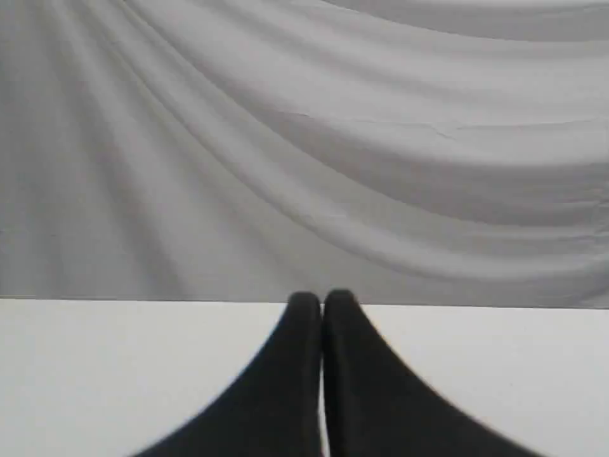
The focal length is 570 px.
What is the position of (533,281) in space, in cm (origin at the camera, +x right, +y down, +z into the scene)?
(49.9, 11.5, 125.1)

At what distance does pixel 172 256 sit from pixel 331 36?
0.608m

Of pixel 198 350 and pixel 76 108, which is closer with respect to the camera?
pixel 198 350

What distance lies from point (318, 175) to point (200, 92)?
309 millimetres

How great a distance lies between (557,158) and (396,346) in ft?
2.332

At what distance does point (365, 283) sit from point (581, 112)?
0.567m

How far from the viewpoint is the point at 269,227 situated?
1.272 m

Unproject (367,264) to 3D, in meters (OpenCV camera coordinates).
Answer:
(0.140, 0.080, 1.266)

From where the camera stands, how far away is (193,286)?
4.399ft

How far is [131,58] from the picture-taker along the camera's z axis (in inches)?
47.73

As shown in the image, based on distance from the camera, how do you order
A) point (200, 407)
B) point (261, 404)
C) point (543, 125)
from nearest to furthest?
point (261, 404)
point (200, 407)
point (543, 125)

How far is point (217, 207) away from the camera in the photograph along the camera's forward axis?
1.282 m

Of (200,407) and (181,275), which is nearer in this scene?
(200,407)

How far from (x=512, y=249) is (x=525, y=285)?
0.301 feet

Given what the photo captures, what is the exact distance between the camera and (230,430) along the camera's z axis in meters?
0.068

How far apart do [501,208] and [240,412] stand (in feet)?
3.924

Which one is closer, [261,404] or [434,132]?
[261,404]

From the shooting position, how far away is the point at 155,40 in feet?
3.910

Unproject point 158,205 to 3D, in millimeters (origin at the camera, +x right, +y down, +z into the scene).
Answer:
(-332, -52, 1309)

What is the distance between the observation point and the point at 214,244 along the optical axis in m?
1.306

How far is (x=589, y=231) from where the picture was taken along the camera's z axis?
120.3 cm

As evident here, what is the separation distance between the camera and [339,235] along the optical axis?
1.250 m

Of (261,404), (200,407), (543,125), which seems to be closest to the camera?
(261,404)
